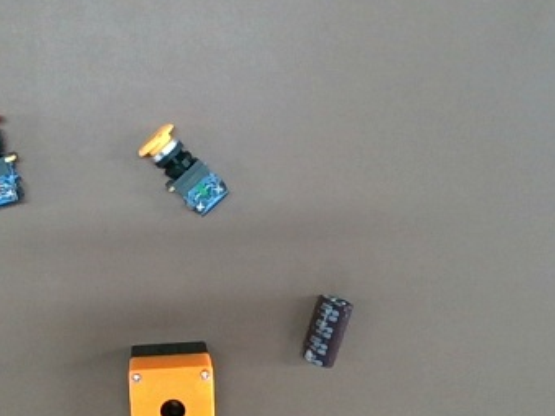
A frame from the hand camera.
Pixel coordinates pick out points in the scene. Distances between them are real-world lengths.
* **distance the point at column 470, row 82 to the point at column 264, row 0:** 0.202 m
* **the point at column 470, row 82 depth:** 0.605 m
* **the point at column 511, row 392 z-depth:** 0.661 m
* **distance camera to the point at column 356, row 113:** 0.588 m
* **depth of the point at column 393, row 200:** 0.607 m
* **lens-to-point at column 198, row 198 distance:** 0.548 m
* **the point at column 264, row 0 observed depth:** 0.557 m
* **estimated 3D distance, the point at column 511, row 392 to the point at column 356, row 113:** 0.321 m
